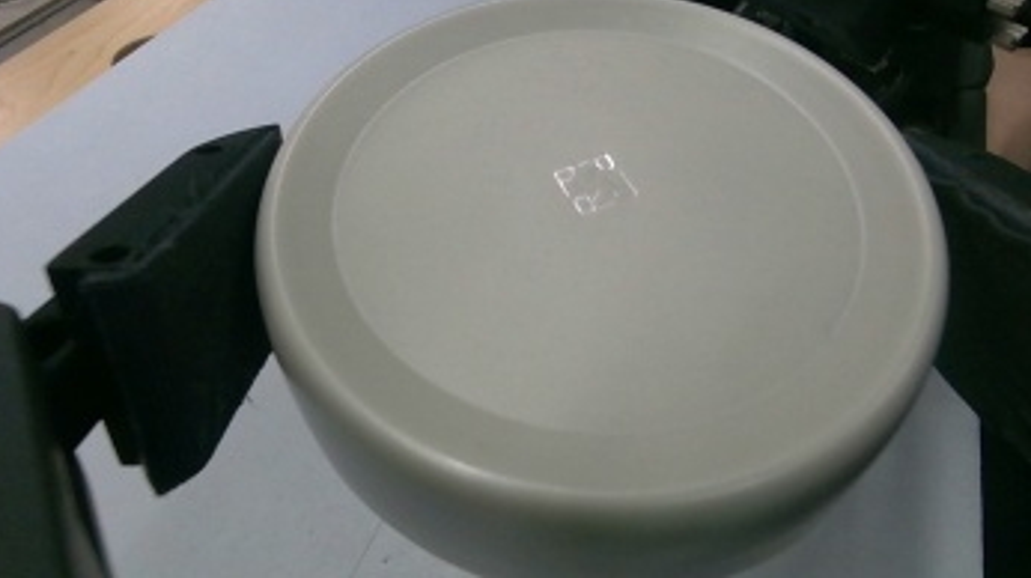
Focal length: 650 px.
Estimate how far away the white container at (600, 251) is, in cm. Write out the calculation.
Real size ≈ 7.5 cm
Opposite edges: (260, 284), (943, 284)
Size in the image = 943 - 260 = 683 px
Depth = focal length · real size / size in the image = 650 · 7.5 / 683 = 7.1 cm
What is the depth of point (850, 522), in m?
0.24
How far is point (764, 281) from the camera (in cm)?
7.2
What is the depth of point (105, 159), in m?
0.35
